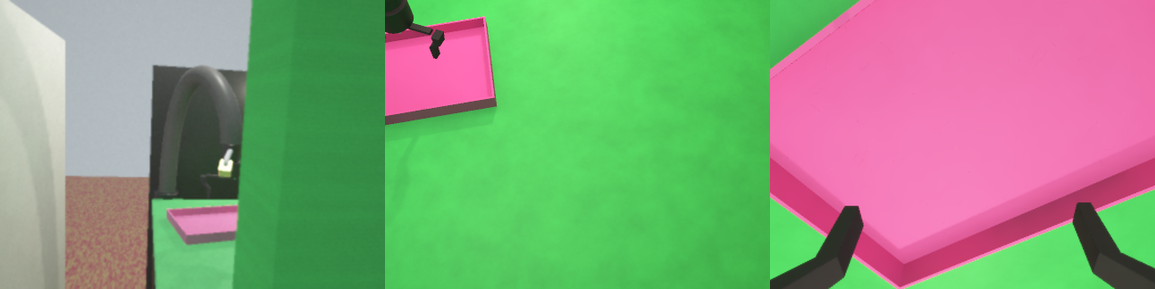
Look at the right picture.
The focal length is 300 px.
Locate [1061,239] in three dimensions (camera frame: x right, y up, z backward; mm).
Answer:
(95, -90, -284)

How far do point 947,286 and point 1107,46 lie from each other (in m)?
0.28

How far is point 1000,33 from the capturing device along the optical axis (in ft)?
0.57

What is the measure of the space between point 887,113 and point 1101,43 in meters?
0.14

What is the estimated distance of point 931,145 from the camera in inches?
8.64

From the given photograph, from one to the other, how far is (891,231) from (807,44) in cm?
17.5

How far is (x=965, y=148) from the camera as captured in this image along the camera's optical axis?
221 millimetres

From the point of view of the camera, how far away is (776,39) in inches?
7.08

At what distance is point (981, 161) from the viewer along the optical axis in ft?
0.75

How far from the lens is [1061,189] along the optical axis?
0.801 ft

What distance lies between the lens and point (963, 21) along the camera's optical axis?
171 mm

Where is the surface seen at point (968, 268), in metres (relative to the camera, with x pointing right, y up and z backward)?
(0.007, -0.127, -0.309)

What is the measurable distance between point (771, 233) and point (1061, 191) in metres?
0.26

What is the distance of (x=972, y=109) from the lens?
0.20m

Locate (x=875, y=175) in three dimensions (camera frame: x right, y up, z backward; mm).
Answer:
(-67, -24, -235)

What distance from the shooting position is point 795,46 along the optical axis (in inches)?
7.17
